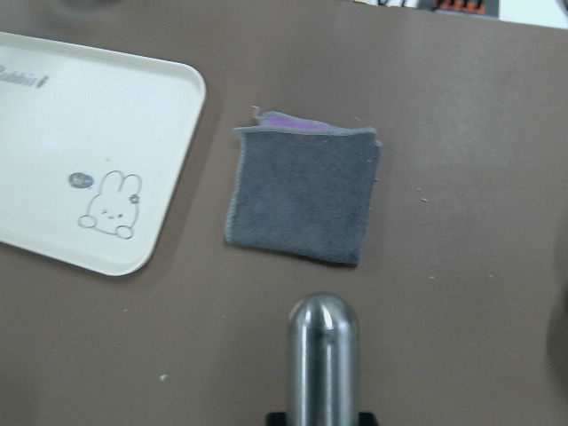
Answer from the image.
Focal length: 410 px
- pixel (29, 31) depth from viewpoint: 47.3 cm
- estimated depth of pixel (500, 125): 36.7 cm
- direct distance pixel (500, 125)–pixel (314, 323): 30.1 cm
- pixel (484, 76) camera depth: 38.1 cm
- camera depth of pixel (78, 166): 41.9 cm
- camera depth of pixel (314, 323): 15.9 cm
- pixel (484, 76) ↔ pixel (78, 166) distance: 40.6 cm
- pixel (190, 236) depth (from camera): 38.4 cm
